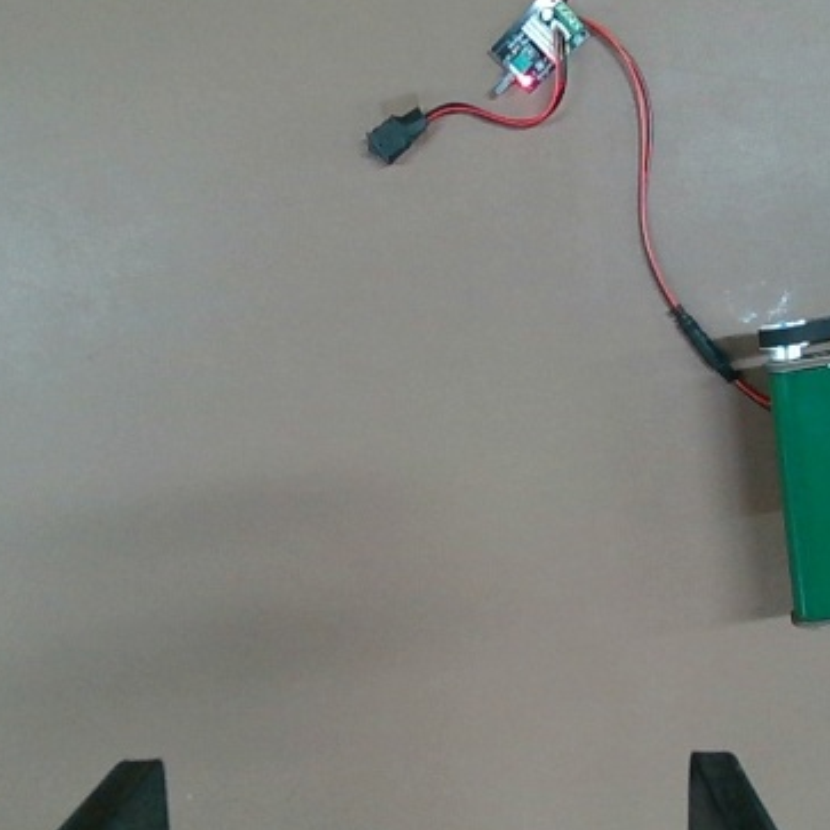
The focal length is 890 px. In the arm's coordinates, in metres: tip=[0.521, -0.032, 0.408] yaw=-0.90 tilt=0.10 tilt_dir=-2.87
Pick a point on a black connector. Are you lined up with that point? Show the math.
Black connector: at (403, 129)
Spot straight below the gripper: (498, 423)
Gap right in the image ≈ -0.053 m
Gap up in the image ≈ 0.183 m
Image right, in the arm's axes = (cos(yaw), sin(yaw)) = (cos(-0.90), sin(-0.90)) = (0.622, -0.783)
Image up, in the arm's axes = (-sin(yaw), cos(yaw)) = (0.783, 0.622)
Move = gap right × image right + gap up × image up = -0.053 × (0.622, -0.783) + 0.183 × (0.783, 0.622) = (0.110, 0.155) m
Target = tip + move = (0.521, -0.032) + (0.110, 0.155) = (0.631, 0.123) m
Distance to move = √(0.110² + 0.155²) = 0.190 m
Lined up (within 0.02 m)? 0.190 ≥ 0.02, so no
